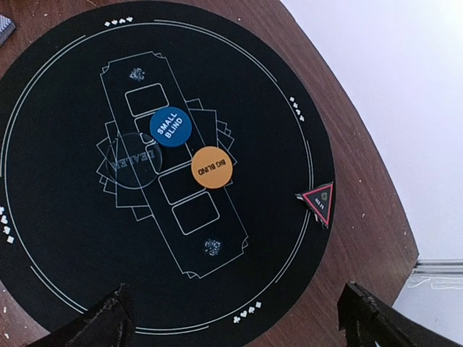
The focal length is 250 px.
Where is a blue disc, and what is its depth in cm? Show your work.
Pixel: (171, 126)
Endpoints: (150, 127), (192, 127)
Size in pixels = 192 - 150 = 42 px
Real size ≈ 4.8 cm
Distance from the camera = focal length · real size / size in pixels = 250 · 4.8 / 42 = 28.6 cm
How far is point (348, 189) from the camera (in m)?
0.367
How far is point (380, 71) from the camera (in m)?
0.355
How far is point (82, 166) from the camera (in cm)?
22.1
